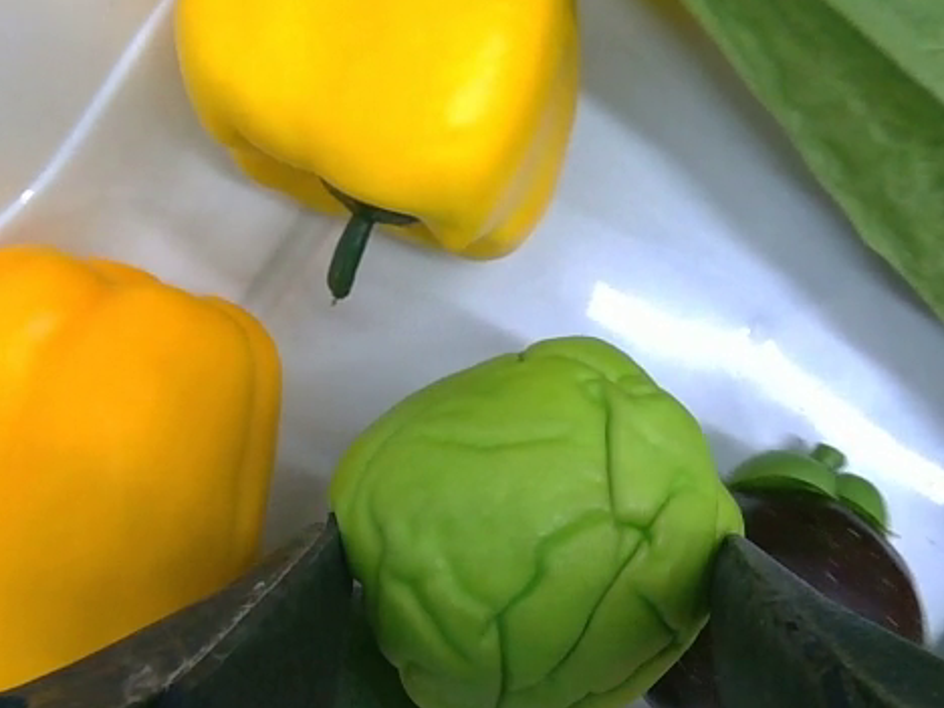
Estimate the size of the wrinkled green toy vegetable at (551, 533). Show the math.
Physical size: about 5.9 cm
Edge pixels: (369, 622), (711, 457)
Size in pixels = sqrt((711 - 369)^2 + (622 - 457)^2) = 380 px
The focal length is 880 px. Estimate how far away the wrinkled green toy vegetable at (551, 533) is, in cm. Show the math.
Distance = focal length * physical size / size in pixels = 880 * 5.9 / 380 = 13.7 cm
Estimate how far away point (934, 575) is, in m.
0.23
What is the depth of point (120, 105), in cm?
16.7
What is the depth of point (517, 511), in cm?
12.5
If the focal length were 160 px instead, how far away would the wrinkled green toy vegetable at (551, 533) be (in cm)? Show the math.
Distance = focal length * physical size / size in pixels = 160 * 5.9 / 380 = 2.5 cm
